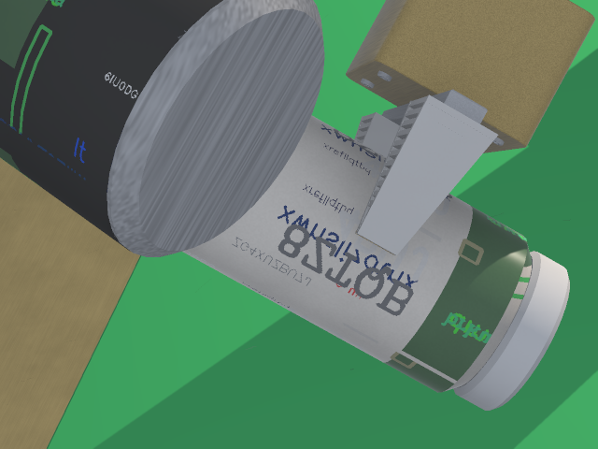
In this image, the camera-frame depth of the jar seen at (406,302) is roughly 23 in.
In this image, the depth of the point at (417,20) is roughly 22 in.
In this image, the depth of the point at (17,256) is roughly 85 in.
